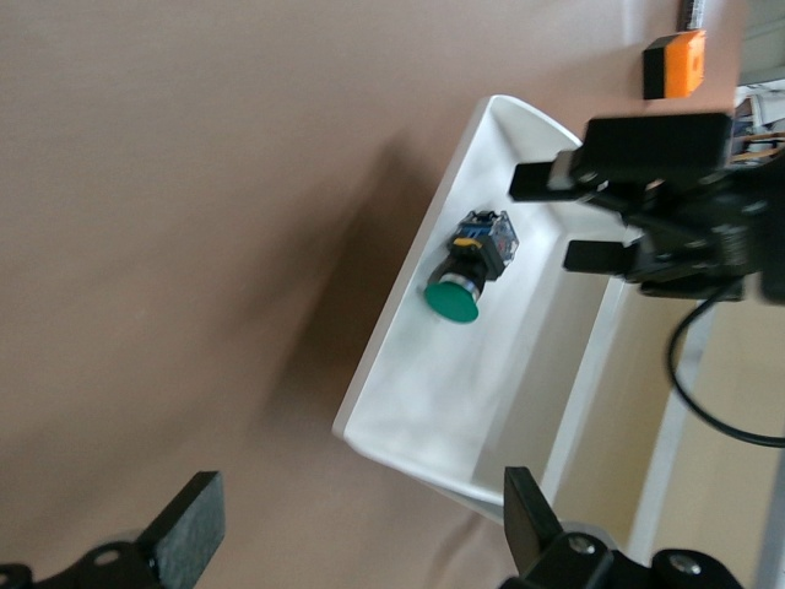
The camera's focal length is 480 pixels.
Prompt: How long is the green-capped button from one end to the other?
A) 8.5 centimeters
B) 3.9 centimeters
C) 12.5 centimeters
D) 5.7 centimeters
Response: B)

Prompt: Say which is more distant from the camera: the screw at [682, 563] or the green-capped button.
A) the screw
B) the green-capped button
Response: B)

